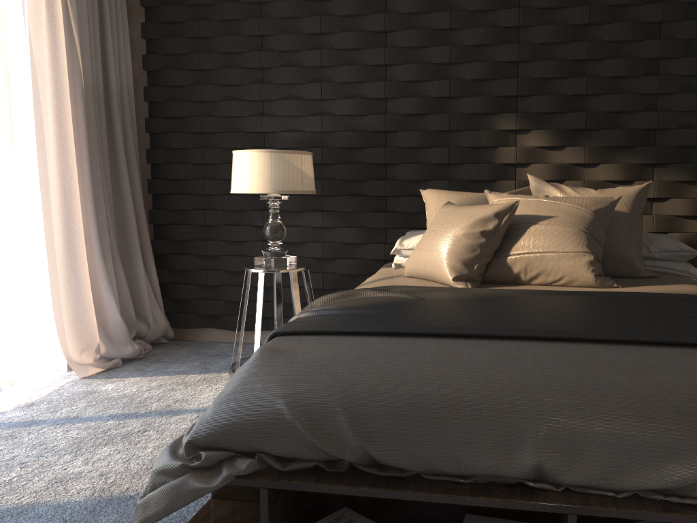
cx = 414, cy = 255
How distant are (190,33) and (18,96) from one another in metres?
1.25

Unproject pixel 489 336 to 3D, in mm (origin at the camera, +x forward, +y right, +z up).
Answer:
(1797, 226, -244)

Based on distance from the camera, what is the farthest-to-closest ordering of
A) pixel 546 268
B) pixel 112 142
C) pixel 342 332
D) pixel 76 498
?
pixel 112 142 > pixel 546 268 > pixel 76 498 > pixel 342 332

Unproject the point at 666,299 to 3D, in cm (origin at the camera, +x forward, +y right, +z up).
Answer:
(220, 93, -16)

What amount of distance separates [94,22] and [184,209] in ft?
3.94

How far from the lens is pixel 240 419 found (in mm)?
1632

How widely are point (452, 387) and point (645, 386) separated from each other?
494 mm

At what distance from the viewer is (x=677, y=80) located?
11.2ft

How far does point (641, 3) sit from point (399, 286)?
90.1 inches

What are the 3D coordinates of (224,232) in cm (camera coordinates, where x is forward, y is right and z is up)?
(391, -124, 15)

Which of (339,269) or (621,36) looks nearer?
(621,36)

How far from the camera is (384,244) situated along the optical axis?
3761 millimetres

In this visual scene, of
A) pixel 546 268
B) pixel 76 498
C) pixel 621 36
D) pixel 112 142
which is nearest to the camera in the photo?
pixel 76 498

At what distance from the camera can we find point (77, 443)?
7.97ft

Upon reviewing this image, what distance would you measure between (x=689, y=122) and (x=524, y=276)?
5.33 ft

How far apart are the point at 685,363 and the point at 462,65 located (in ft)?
8.18

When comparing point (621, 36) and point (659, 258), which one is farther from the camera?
point (621, 36)

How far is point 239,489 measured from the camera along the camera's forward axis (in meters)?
1.94

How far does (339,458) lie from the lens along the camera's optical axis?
1.62m

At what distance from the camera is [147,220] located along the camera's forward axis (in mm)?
4072

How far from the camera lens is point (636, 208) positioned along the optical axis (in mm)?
2951

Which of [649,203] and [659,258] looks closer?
[659,258]

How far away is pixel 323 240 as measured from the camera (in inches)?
152
